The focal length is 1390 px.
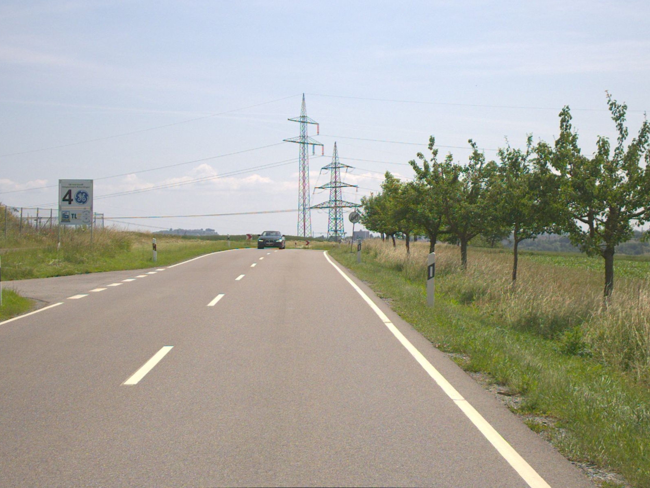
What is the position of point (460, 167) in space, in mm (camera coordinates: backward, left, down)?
(-45102, -4392, -2450)

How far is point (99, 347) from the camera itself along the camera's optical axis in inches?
677

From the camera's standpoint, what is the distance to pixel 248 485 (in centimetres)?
822

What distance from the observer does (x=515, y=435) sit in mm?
10327

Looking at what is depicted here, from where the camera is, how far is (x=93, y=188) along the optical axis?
53.7m

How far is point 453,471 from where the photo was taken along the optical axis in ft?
28.8

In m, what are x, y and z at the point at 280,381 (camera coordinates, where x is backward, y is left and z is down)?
(-13.57, 0.43, 1.33)

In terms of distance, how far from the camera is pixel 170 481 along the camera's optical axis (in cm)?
826

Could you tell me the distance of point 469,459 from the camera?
30.4 ft

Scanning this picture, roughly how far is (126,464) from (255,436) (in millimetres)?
1379

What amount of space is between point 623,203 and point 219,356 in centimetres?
924

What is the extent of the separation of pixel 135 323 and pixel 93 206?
33302 millimetres

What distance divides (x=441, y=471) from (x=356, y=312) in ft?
50.6

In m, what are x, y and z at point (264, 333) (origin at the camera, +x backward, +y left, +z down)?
(-19.54, 0.85, 1.24)

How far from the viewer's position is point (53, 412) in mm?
11279

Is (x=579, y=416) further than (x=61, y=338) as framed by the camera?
No

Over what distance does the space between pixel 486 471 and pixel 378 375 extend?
553cm

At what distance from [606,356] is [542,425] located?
662 centimetres

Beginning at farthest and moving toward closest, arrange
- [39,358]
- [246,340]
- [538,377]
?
[246,340]
[39,358]
[538,377]

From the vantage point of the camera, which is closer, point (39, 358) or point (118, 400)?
point (118, 400)

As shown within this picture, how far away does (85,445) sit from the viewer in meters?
9.59

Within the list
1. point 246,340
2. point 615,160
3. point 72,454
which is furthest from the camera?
point 615,160
